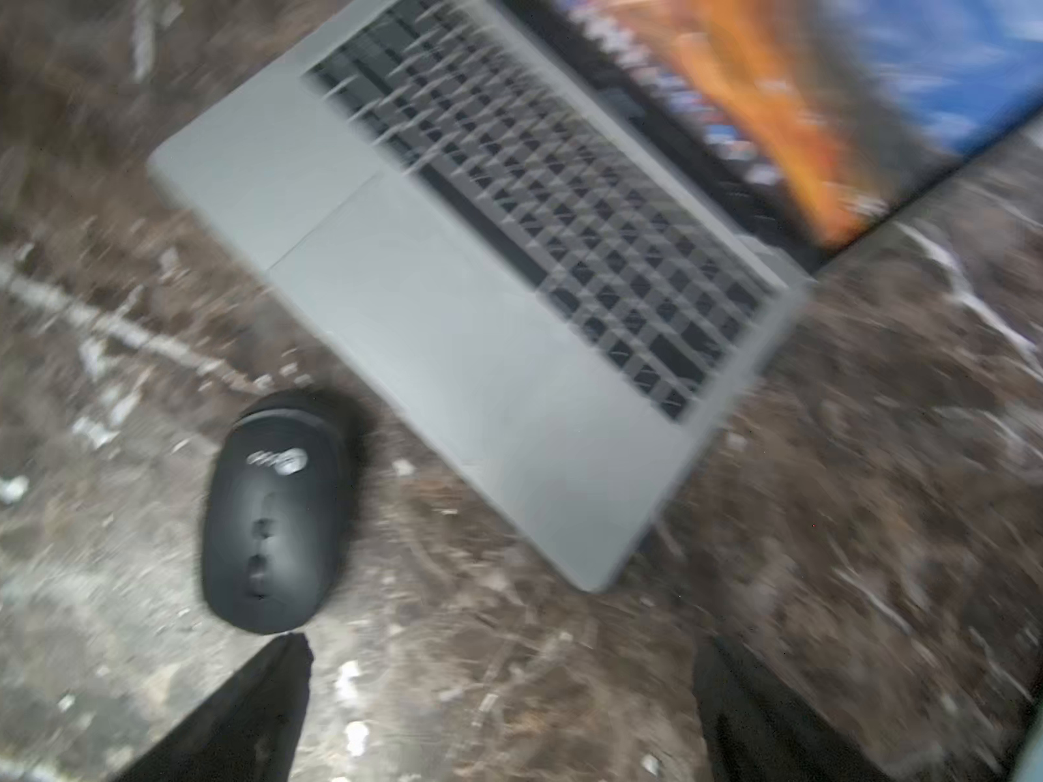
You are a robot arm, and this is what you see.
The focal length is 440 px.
Operator: If the arm reached for the image centre instead of the mouse, which way would it need to shift to reach the mouse, right or left? Format: JSON
Robot: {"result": "left"}
Operator: Is the mouse's pixel x-coordinate greater than half the image width? Format: JSON
Robot: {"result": "no"}
